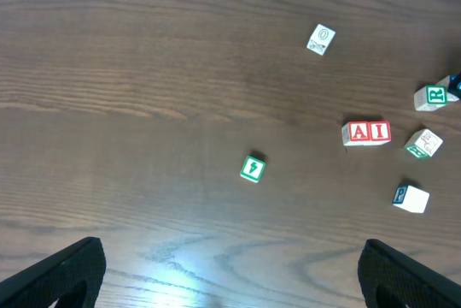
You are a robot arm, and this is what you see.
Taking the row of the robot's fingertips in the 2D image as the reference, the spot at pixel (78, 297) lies below it.
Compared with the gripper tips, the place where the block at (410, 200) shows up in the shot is higher.
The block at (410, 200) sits 390 millimeters from the gripper's fingertips.
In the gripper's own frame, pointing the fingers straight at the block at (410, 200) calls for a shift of 255 millimeters right and 157 millimeters down.
